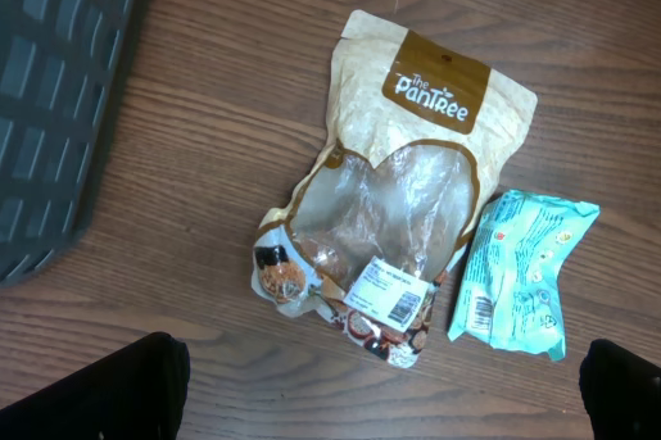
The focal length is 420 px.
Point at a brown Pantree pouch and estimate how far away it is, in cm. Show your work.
Location: (358, 248)
Opposite edges: (324, 317), (450, 50)
Apparent span = √((450 - 324)² + (317 - 50)²) = 295 px
Physical span ≈ 21.1 cm
Depth = focal length · physical span / apparent span = 420 · 21.1 / 295 = 30.0 cm
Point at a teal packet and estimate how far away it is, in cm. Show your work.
Location: (535, 226)
Opposite edges: (505, 349), (542, 195)
Apparent span = √((542 - 505)² + (349 - 195)²) = 158 px
Physical span ≈ 11.2 cm
Depth = focal length · physical span / apparent span = 420 · 11.2 / 158 = 29.8 cm
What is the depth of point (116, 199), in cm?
29.6
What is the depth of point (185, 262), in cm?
29.9
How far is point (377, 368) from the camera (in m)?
0.310
